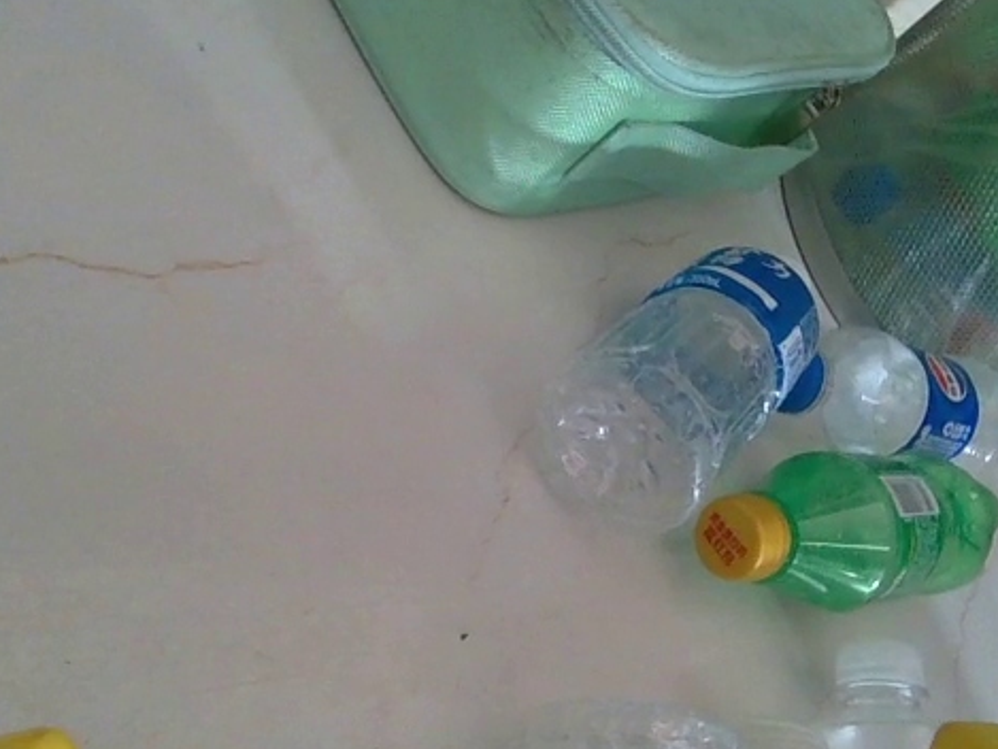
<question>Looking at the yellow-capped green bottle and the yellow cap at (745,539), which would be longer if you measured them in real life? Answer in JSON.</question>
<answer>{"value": "yellow-capped green bottle"}</answer>
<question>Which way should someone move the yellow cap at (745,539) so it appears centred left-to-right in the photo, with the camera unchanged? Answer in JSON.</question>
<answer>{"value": "left"}</answer>
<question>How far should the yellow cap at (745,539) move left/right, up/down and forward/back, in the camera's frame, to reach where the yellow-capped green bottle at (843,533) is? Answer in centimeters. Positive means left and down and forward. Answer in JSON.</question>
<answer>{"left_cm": -3.9, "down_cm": -0.1, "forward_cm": 1.5}</answer>
